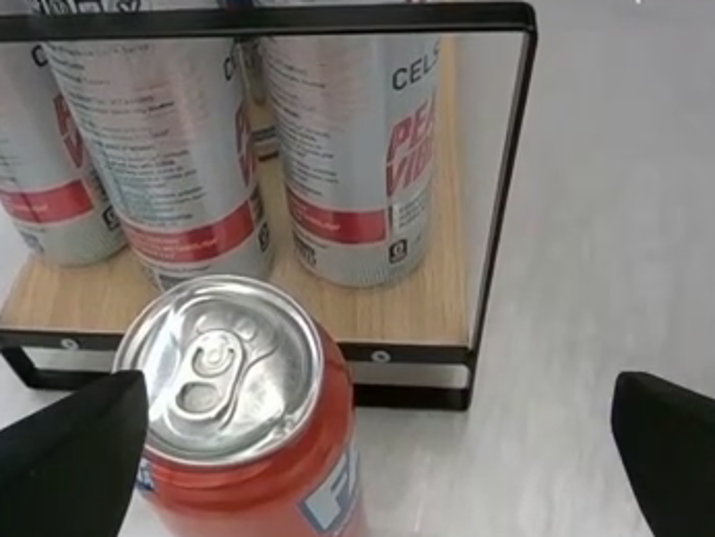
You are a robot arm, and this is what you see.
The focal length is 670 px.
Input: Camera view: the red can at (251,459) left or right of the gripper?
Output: left
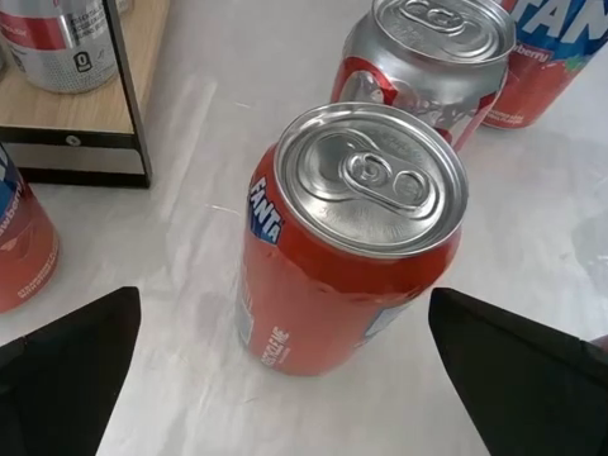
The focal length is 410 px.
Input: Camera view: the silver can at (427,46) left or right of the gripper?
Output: right
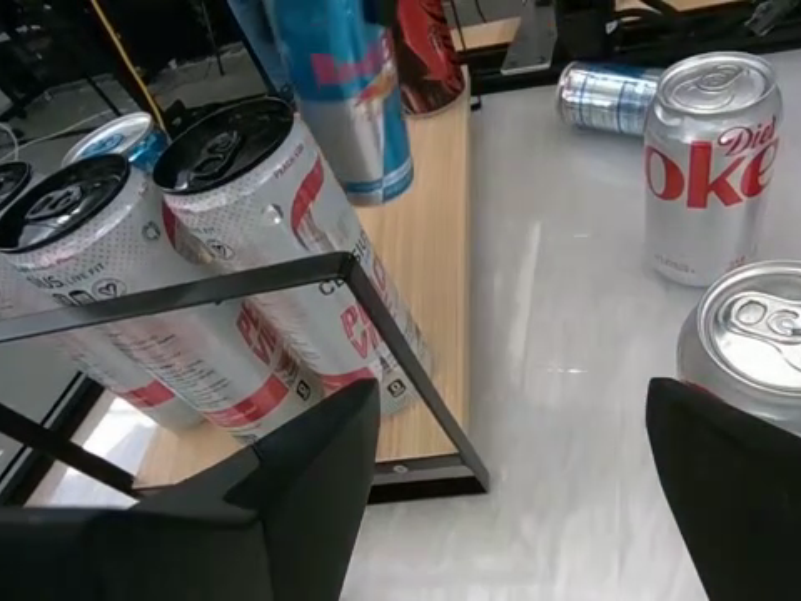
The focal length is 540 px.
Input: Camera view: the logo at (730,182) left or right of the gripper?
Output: right
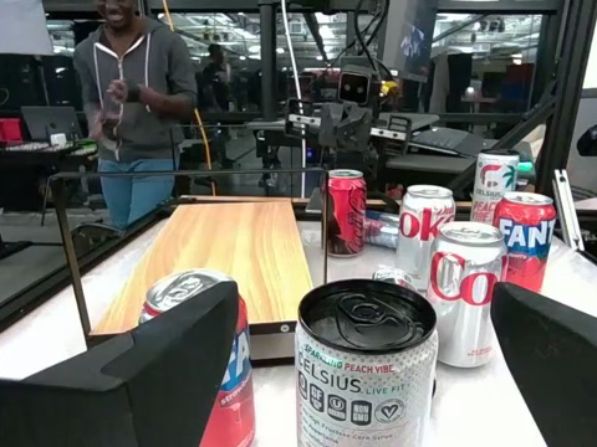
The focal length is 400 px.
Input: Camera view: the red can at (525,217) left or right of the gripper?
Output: right
